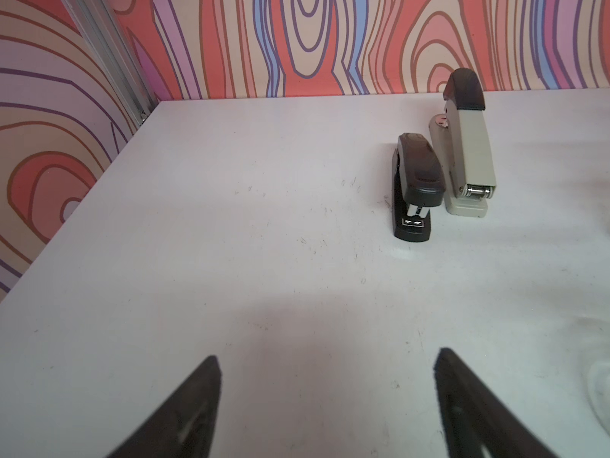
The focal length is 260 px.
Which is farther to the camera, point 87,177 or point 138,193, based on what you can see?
point 87,177

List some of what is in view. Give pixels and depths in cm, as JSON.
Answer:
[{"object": "beige stapler", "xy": [466, 159], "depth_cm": 20.9}, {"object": "black stapler", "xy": [418, 186], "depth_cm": 17.9}]

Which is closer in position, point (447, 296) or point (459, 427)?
point (459, 427)

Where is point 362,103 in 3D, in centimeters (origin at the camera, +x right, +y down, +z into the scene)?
(8.1, -16.4, 35.0)

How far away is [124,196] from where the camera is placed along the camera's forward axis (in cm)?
26.8

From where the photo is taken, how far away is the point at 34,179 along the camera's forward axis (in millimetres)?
282

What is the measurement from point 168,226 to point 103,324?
0.280 feet

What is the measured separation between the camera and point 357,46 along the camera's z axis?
1.165 ft

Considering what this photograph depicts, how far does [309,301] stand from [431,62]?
378mm

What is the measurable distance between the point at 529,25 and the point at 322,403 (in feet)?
1.616

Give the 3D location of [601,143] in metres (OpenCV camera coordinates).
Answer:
(0.330, -0.089, 0.265)

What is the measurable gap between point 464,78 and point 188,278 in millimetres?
313

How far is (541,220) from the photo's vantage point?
0.689ft

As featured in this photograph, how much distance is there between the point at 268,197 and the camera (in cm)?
25.3

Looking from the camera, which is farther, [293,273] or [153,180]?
[153,180]

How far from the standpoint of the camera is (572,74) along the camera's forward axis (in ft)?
1.187

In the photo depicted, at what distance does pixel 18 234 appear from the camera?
269mm

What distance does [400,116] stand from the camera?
32.3 cm
